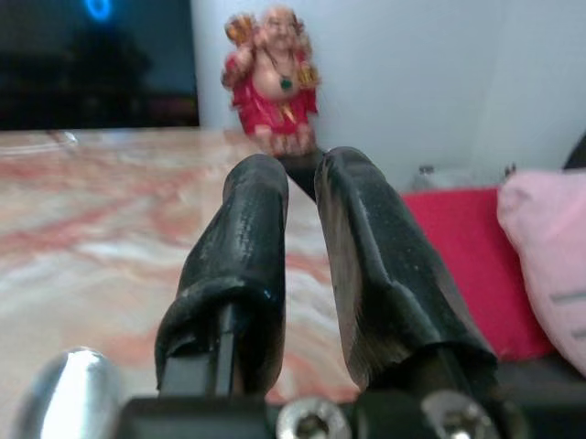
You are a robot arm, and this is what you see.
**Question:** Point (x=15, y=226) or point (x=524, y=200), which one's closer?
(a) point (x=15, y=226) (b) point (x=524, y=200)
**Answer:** a

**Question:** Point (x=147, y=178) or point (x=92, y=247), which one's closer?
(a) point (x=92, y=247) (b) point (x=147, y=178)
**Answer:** a

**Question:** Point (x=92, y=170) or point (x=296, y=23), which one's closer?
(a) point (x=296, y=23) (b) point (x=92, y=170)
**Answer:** b

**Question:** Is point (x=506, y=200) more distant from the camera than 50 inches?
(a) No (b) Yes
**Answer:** a

